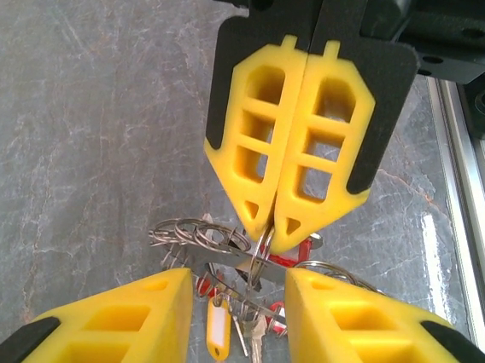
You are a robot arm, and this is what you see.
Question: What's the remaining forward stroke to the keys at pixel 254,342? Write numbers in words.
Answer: Ten centimetres

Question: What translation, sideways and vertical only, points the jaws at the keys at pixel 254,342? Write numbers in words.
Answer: Right: one centimetre, then down: seventeen centimetres

